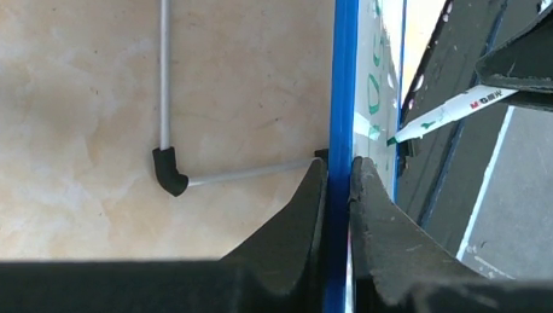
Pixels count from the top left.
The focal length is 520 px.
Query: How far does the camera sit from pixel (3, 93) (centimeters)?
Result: 23
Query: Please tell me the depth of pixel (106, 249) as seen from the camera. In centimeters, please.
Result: 26
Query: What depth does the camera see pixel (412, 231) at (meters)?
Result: 0.09
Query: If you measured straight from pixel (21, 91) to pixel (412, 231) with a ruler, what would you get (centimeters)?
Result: 19
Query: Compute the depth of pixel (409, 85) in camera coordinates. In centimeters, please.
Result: 37
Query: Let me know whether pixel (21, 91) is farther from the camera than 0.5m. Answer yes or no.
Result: No
